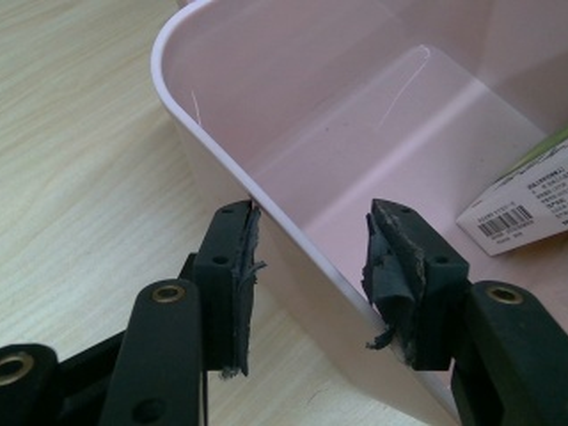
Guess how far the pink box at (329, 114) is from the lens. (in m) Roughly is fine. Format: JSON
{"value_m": 0.25}

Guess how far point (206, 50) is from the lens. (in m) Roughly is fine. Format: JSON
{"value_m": 0.11}

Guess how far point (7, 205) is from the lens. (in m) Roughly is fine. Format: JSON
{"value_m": 0.22}

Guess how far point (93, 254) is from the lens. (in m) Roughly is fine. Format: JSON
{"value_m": 0.21}

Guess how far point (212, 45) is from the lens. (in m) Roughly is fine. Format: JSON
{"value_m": 0.11}

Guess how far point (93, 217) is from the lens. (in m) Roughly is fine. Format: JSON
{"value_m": 0.22}

